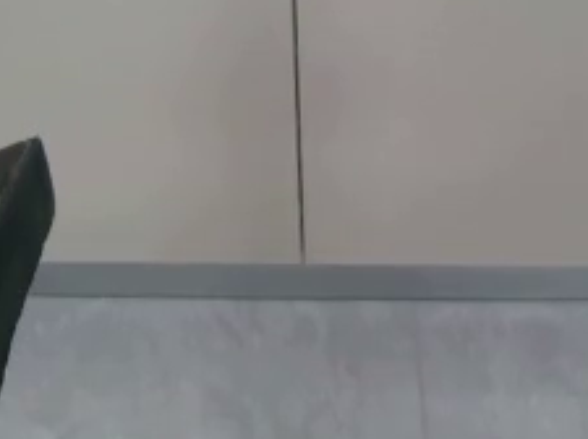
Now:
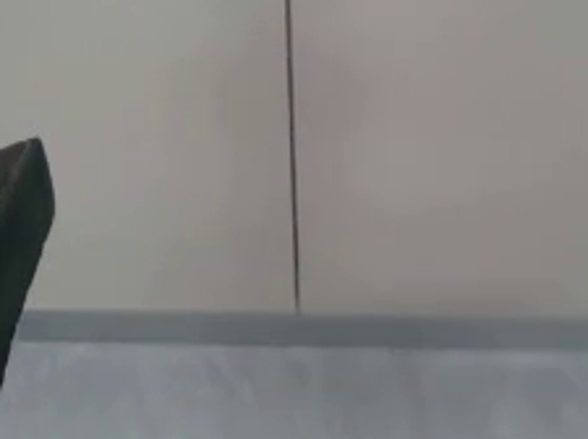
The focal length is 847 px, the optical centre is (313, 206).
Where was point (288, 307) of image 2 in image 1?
[294, 258]
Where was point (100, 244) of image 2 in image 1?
[118, 195]
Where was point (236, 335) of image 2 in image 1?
[245, 290]
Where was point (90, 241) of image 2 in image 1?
[108, 193]
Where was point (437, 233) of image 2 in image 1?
[434, 184]
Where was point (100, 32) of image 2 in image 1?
out of view
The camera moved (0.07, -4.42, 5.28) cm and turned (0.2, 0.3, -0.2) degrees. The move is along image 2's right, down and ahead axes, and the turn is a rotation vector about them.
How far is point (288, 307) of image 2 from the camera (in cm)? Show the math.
Same point in image 1: (294, 258)
Lens distortion: small
Corrected for the turn = (294, 258) rotated by (-0.2, -0.3, 0.2) degrees = (289, 261)
Disparity in y = 261 - 307 = -46 px
Pixels from centre = 261 - 206 = 55 px
Depth = (focal length * move down - pixels from centre * move ahead) / disparity = (847 * (-4.42) - 55 * 5.28) / (-46) = (-3743.74 - 290.4) / (-46) = -4034.14 / (-46) = 87.7 cm
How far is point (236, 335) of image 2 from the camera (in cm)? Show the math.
Same point in image 1: (245, 290)
Lens distortion: small
Corrected for the turn = (245, 290) rotated by (-0.2, -0.3, 0.2) degrees = (240, 293)
Disparity in y = 293 - 335 = -42 px
Pixels from centre = 293 - 206 = 87 px
Depth = (focal length * move down - pixels from centre * move ahead) / disparity = (847 * (-4.42) - 87 * 5.28) / (-42) = (-3743.74 - 459.36) / (-42) = -4203.1 / (-42) = 100.1 cm
